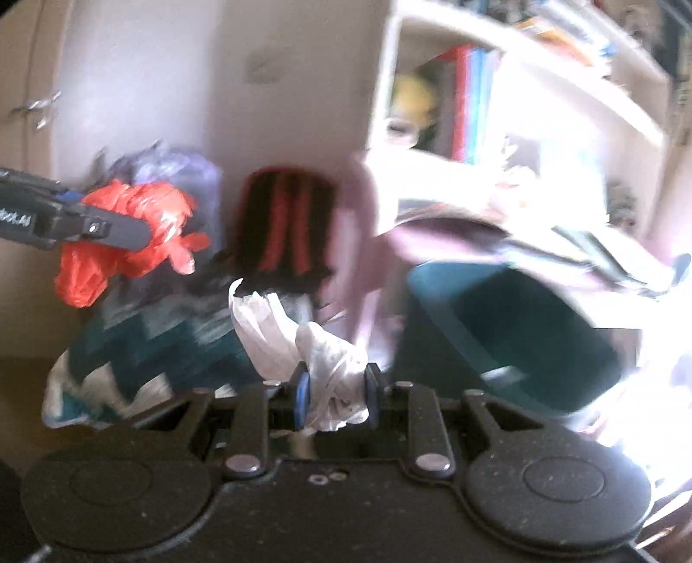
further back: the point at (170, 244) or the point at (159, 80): the point at (159, 80)
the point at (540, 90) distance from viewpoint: 70.1 cm
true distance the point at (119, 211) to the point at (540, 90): 109.5 cm
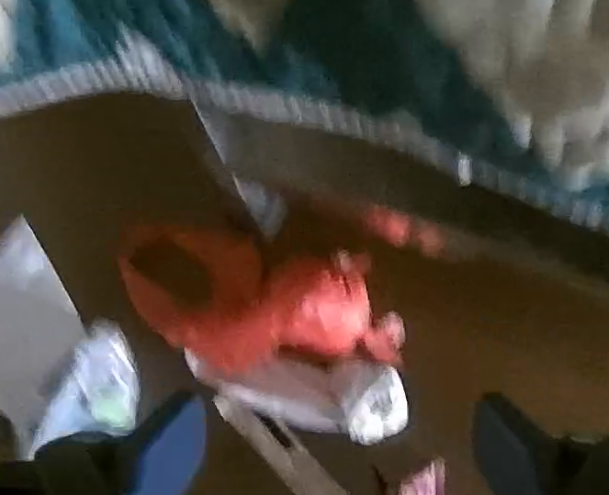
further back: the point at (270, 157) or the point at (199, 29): the point at (270, 157)
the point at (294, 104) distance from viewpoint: 31.6 cm
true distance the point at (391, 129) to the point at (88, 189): 35.2 cm
